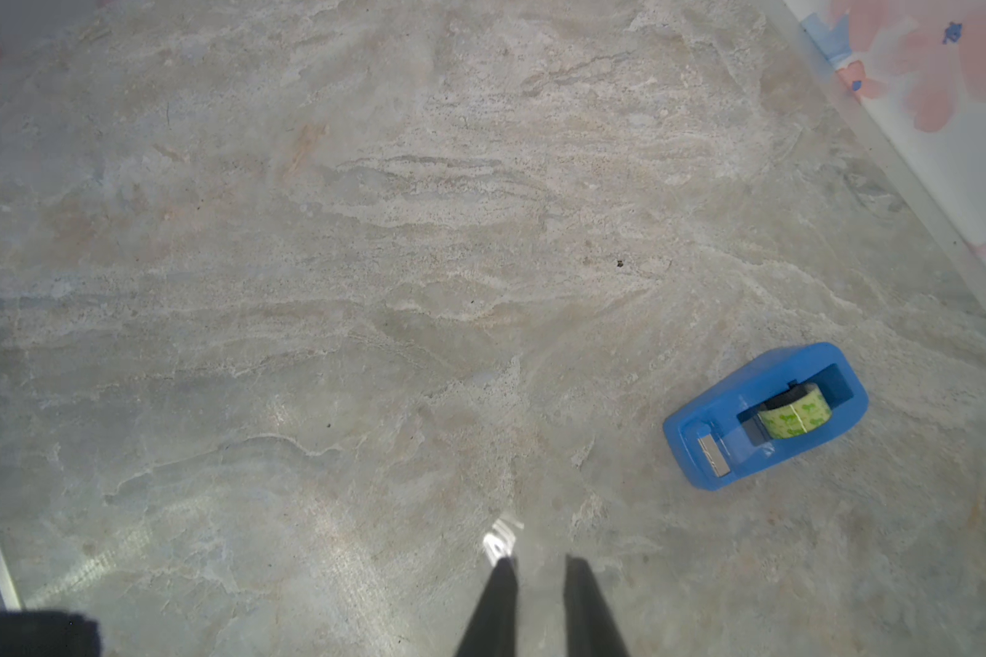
Is the gripper going to be short of the yellow-green tape at [795, 416] even after moving 30 cm in the direction it points? (yes/no) Answer: No
Question for the scene: gripper goes 13 cm ahead in its facing direction — is the blue dispenser at [724, 406] still beyond it? (yes/no) Answer: Yes
need to line the fingers up with the yellow-green tape at [795, 416], which way, left or right? Answer: Right
